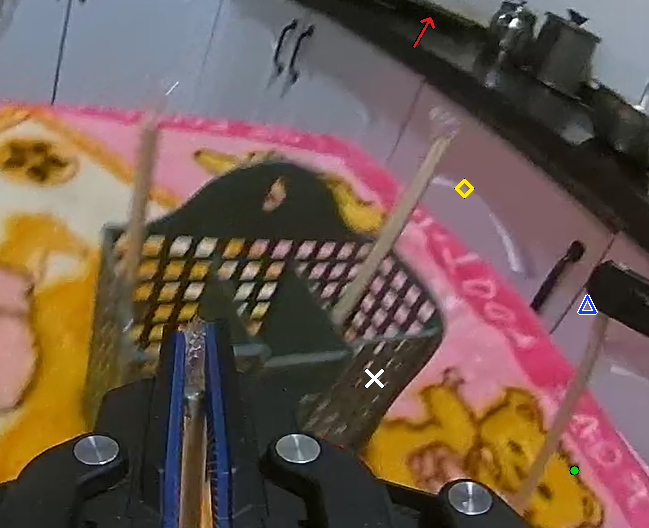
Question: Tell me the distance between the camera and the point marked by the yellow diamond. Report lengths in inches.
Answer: Depth: 29.6 in.

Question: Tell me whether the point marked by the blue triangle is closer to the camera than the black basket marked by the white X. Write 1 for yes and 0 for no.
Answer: 0

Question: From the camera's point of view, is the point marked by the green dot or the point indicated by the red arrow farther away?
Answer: The point indicated by the red arrow is the more distant one.

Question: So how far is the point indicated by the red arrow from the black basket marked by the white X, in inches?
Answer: Just about 42.0 in.

